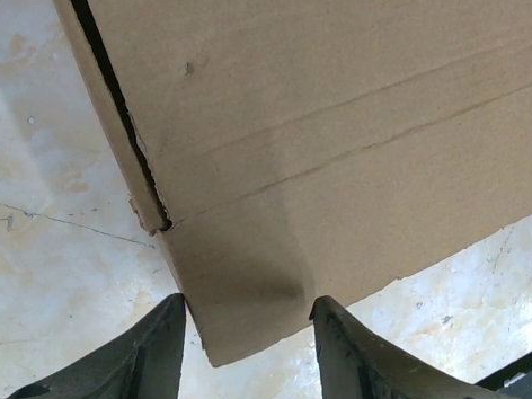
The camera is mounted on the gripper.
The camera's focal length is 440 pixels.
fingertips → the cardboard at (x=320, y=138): 6 cm
